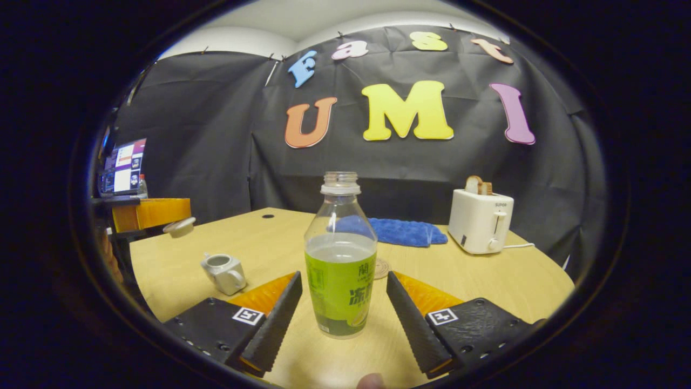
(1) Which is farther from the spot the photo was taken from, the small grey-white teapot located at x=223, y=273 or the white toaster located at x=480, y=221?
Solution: The white toaster.
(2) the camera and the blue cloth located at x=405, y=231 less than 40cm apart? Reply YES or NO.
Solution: NO
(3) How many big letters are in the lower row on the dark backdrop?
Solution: Three letters
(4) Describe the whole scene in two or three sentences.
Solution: A fisheye view shows a light wooden table in front of a dark backdrop decorated with colourful letters. An open bottle with a printed label stands between the two gripper fingers. A small pitcher-like pot, a folded cloth and a toaster holding bread are also on the table.
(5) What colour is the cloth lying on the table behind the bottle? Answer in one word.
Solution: Blue
